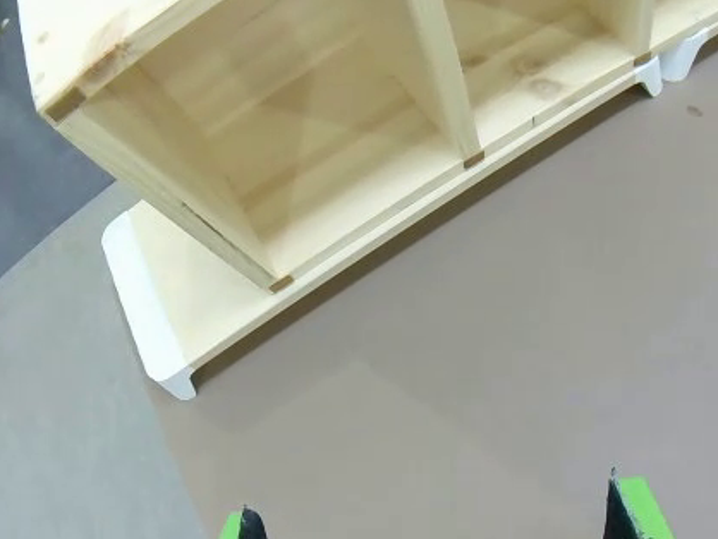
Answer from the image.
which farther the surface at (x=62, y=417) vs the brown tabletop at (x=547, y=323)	surface at (x=62, y=417)
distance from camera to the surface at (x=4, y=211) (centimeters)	194
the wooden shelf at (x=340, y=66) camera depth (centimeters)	57
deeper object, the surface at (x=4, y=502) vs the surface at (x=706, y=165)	surface at (x=4, y=502)
